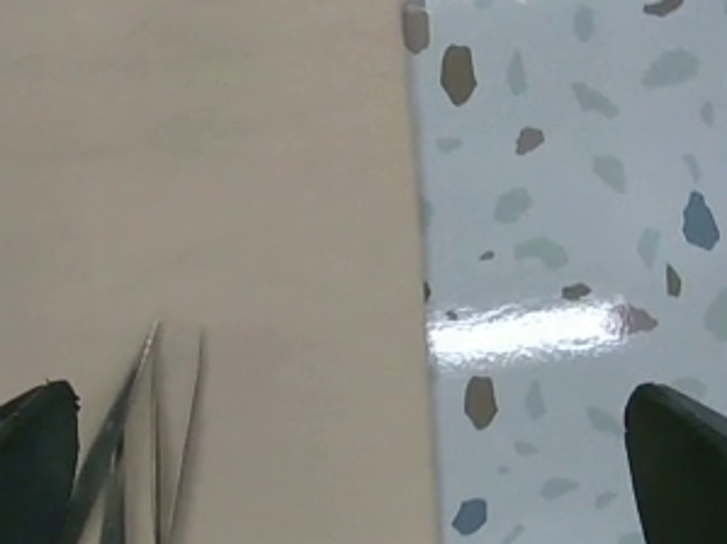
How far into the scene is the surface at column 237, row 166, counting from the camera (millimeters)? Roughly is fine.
That's 332 millimeters.
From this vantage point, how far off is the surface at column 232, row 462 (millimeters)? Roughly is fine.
I'd estimate 350 millimeters.
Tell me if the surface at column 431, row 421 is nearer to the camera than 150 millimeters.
Nope.
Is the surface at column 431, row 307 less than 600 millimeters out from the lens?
Yep.
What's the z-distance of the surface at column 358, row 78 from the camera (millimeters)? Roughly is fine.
329 millimeters, roughly.
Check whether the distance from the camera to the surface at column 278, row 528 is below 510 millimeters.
Yep.
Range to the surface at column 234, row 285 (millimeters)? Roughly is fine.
338 millimeters.
